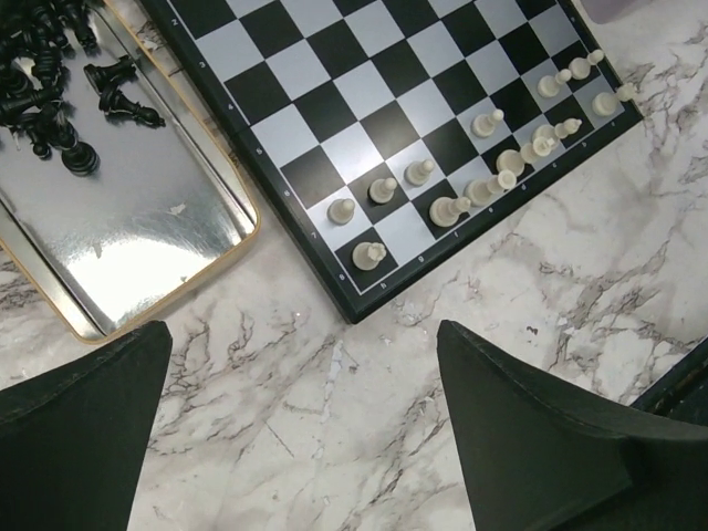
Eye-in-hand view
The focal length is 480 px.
straight-line distance the surface at (626, 133) to the surface at (575, 141): 6.7 cm
nearest pick (the surface at (575, 141), the surface at (117, 207)): The surface at (117, 207)
the surface at (215, 80) depth (from camera): 29.8 cm
the surface at (197, 336) depth estimate: 29.5 cm
the surface at (425, 45) depth value: 33.8 cm
the surface at (626, 133) depth: 39.7 cm
the surface at (396, 85) camera range: 32.9 cm
